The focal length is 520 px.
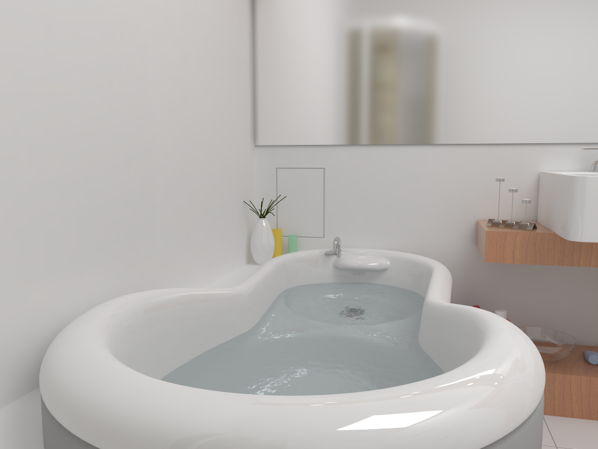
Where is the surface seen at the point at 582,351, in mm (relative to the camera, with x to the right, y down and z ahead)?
(1202, 536, 2195)

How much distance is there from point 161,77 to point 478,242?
1447 mm

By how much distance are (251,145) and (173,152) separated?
2.60 ft

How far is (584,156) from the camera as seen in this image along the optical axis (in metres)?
2.17

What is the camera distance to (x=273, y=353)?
1.47 metres

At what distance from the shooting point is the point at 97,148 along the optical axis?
1312 millimetres

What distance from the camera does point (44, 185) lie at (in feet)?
3.71

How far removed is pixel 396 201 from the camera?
7.82 ft

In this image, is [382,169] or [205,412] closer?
[205,412]

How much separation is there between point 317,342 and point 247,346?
208 millimetres

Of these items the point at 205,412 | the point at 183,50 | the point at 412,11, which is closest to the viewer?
the point at 205,412

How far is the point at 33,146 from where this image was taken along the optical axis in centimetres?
110

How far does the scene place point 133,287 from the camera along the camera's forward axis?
149cm

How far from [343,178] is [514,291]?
919 millimetres

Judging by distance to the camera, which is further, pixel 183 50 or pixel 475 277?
pixel 475 277

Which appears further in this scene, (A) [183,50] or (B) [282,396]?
(A) [183,50]

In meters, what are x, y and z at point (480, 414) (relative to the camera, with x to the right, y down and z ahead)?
(0.26, 0.27, 0.73)

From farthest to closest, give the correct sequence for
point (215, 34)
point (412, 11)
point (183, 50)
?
point (412, 11), point (215, 34), point (183, 50)

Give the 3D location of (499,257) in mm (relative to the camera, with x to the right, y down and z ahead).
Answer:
(758, 125, 1962)

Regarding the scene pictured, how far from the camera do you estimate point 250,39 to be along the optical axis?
2.40 m

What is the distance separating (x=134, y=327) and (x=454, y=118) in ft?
5.42

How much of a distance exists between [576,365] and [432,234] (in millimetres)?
771

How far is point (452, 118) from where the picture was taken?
2.27 meters
